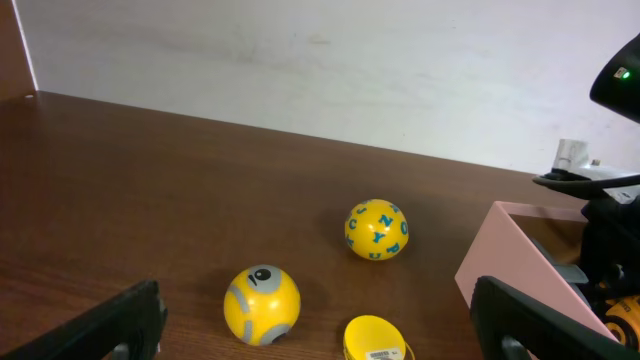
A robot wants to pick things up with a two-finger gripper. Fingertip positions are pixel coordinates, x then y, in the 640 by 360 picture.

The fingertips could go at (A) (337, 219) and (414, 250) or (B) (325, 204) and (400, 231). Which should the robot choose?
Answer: A

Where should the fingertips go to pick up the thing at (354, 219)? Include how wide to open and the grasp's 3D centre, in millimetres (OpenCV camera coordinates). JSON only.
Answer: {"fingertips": [[335, 220], [416, 243]], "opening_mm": 87, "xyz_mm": [57, 54, 344]}

